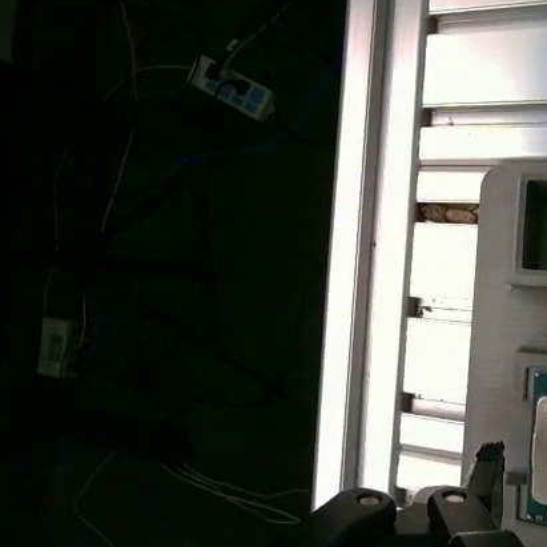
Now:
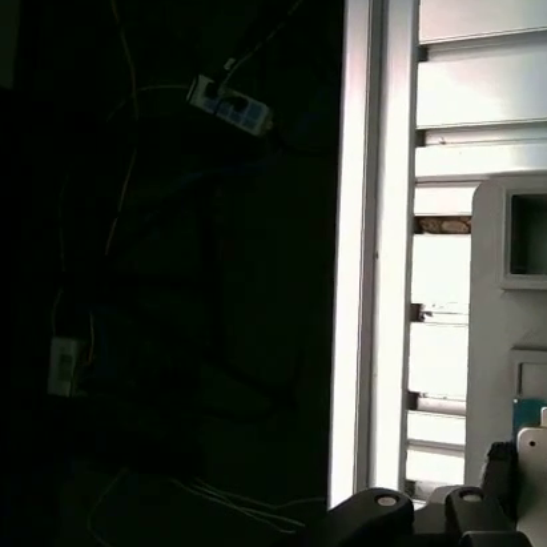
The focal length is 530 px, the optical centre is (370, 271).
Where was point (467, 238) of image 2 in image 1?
[474, 229]
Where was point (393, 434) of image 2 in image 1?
[384, 438]
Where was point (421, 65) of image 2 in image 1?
[430, 38]
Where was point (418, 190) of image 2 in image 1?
[422, 174]
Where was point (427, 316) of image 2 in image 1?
[427, 311]
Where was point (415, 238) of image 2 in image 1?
[417, 227]
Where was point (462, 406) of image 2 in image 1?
[460, 410]
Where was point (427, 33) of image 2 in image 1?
[438, 3]
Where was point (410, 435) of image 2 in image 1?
[403, 440]
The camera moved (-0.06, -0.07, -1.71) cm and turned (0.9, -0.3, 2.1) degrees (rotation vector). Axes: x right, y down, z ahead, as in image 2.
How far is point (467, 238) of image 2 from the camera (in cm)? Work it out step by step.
In image 1: (474, 229)
Lens distortion: small
With the camera's turn undone = (474, 229) rotated by (-0.9, 0.3, -2.1) degrees = (475, 233)
Disparity in x = 475 - 467 = 8 px, too small to triangulate
Estimated depth ≈ 20.8 cm
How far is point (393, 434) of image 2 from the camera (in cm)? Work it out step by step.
In image 1: (384, 438)
Lens distortion: small
With the camera's turn undone = (384, 438) rotated by (-0.9, 0.3, -2.1) degrees = (393, 447)
Disparity in y = 447 - 434 = 13 px
Pixels from centre = 447 - 271 = 176 px
Depth = (focal length × move down - pixels from centre × move ahead) / disparity = (530 × (-0.07) - 176 × (-1.71)) / 13 = (-37.1 - (-300.96)) / 13 = 263.86 / 13 = 20.3 cm
